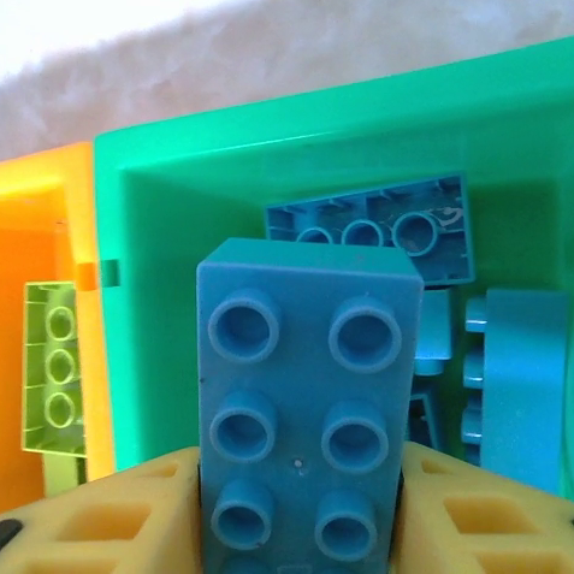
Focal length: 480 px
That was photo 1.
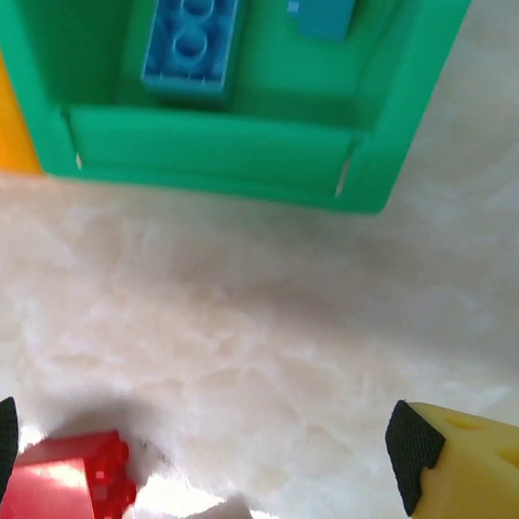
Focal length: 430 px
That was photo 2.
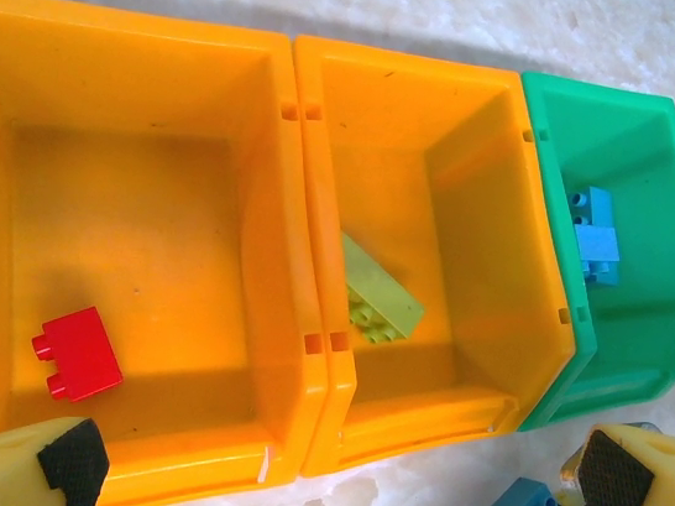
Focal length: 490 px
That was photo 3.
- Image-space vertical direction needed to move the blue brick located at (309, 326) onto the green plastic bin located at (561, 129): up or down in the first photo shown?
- Up
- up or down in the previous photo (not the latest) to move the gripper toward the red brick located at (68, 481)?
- Down
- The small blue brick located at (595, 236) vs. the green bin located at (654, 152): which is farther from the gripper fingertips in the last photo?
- The green bin
